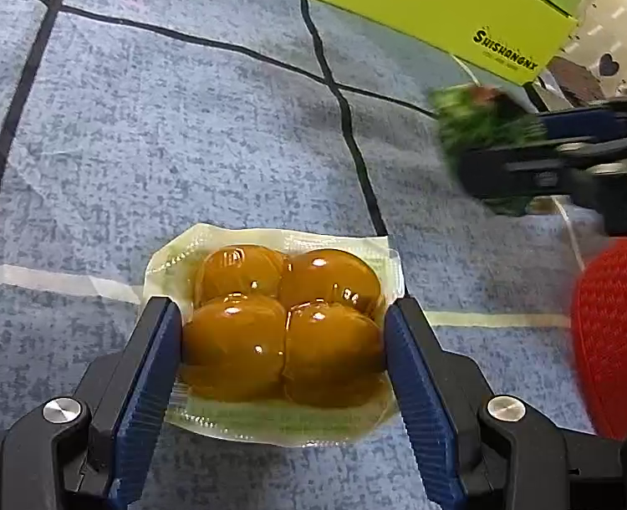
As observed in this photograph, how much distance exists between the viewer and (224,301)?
0.119m

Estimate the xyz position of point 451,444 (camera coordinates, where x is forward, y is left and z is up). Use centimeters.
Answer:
(7.7, -2.2, -3.1)

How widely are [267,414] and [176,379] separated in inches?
0.91

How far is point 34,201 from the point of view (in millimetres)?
152

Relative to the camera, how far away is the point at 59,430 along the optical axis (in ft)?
0.234

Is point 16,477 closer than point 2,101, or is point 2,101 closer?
point 16,477

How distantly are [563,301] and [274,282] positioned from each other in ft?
0.697

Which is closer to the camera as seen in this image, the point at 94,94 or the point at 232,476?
the point at 232,476

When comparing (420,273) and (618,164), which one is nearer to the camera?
(618,164)

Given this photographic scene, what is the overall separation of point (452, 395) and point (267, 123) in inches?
7.17

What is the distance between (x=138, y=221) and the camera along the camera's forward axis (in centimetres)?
17.0

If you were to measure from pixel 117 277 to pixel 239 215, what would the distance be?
0.058m

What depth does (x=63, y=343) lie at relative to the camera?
132 millimetres

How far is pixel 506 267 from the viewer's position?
26.3 centimetres

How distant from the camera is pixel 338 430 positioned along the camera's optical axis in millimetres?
122

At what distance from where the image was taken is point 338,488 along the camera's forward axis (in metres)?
0.149

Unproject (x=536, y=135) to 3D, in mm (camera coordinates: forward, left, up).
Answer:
(179, -86, 43)
